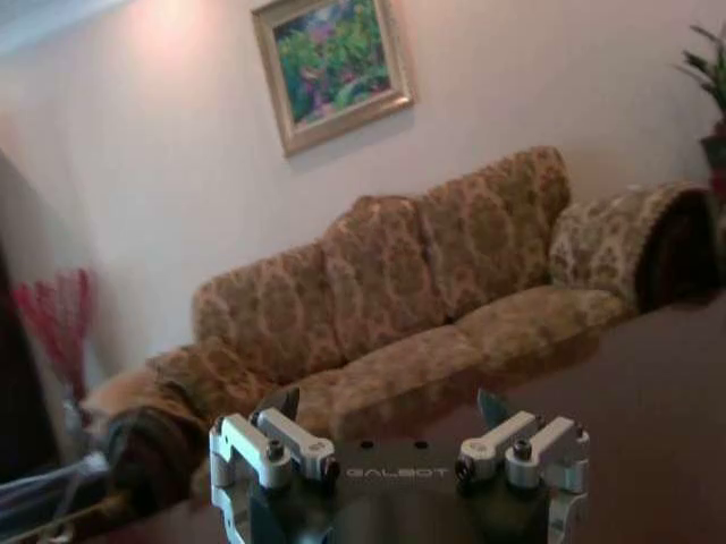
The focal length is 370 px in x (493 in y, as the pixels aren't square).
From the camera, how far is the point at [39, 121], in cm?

About 222 cm.

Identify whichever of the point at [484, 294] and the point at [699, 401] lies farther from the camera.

The point at [484, 294].

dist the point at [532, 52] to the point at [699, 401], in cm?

About 199 cm.

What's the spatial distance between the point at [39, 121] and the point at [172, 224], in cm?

About 93 cm.

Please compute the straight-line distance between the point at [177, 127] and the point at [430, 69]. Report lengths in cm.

About 153 cm.

